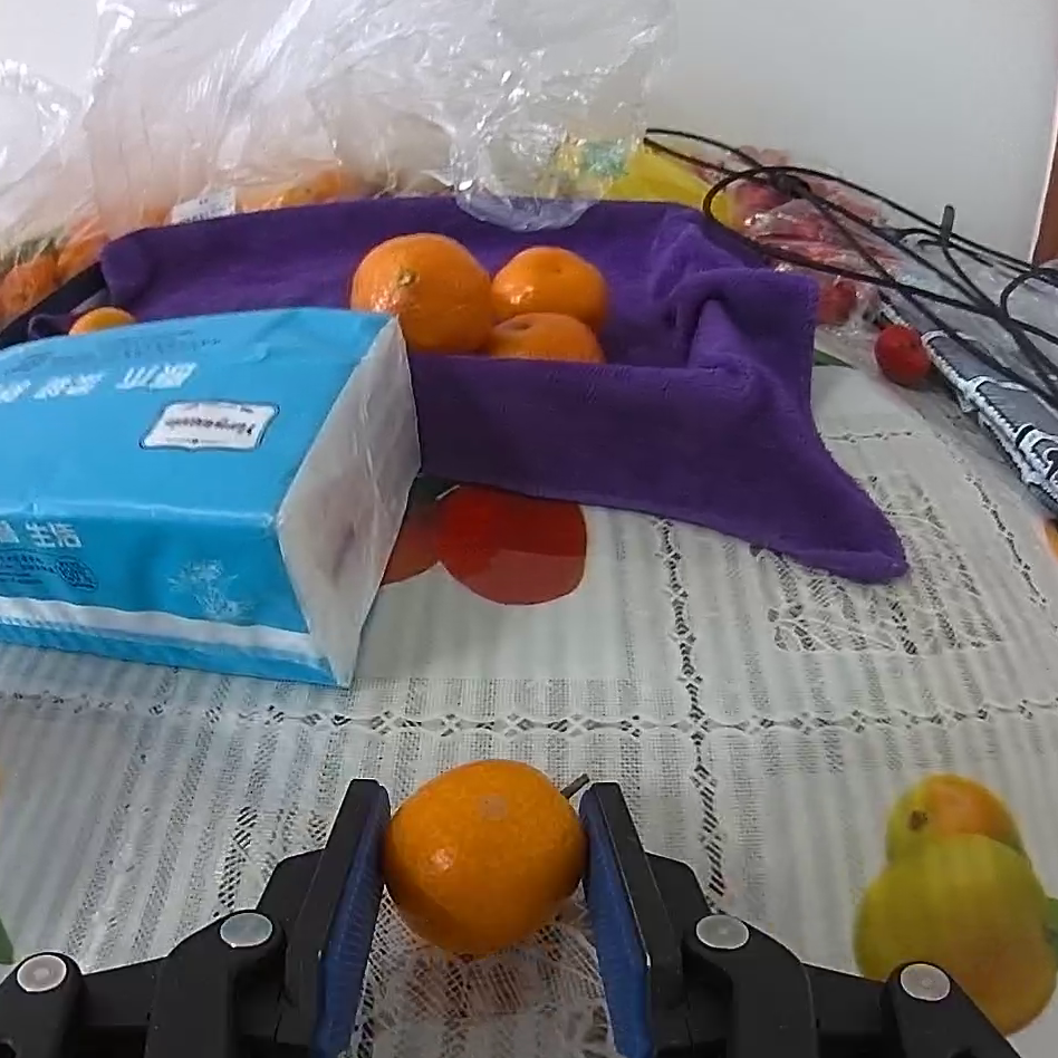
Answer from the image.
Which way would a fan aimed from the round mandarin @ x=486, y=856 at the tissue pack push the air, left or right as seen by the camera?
left
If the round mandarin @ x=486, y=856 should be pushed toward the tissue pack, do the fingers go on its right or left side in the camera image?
right
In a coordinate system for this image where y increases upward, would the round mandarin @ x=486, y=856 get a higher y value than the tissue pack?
no
